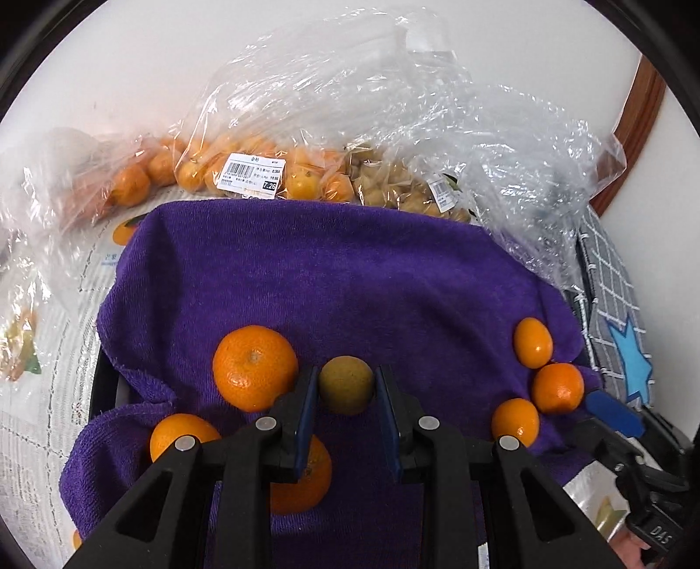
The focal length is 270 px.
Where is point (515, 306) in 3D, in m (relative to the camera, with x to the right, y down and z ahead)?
(0.153, 0.002, 0.209)

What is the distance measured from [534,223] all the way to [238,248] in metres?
0.274

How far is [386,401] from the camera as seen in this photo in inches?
3.65

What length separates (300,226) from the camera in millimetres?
174

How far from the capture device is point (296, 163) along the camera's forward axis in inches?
7.96

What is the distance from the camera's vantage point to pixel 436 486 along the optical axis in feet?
0.174

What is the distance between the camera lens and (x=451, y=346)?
17.0 cm

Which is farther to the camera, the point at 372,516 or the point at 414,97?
the point at 414,97

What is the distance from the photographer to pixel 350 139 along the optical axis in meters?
0.230

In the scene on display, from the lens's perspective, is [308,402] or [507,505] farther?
[308,402]

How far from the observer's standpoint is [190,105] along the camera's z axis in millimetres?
184

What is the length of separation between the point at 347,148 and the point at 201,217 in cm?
15.8

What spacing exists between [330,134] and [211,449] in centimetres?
26.2

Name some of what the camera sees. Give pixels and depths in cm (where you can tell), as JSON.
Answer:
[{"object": "greenish-yellow fruit", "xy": [345, 384], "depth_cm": 11.1}, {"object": "patterned tablecloth", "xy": [39, 402]}, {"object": "purple towel", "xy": [332, 272], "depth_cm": 18.4}]

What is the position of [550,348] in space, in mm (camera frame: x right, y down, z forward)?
(152, 33, 156)

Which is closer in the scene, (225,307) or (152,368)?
(152,368)

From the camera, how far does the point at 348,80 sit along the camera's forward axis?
0.198 metres

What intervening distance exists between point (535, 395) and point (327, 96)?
1.024ft
